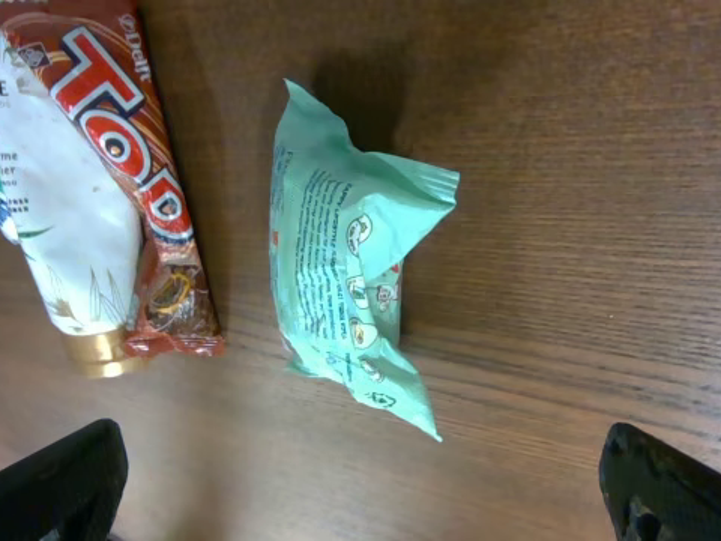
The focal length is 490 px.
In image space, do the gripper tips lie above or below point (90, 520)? above
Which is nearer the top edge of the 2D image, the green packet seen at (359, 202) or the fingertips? the green packet seen at (359, 202)
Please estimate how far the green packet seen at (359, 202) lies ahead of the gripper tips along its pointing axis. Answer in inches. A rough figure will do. approximately 2 inches
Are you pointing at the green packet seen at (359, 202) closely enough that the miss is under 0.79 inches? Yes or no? no
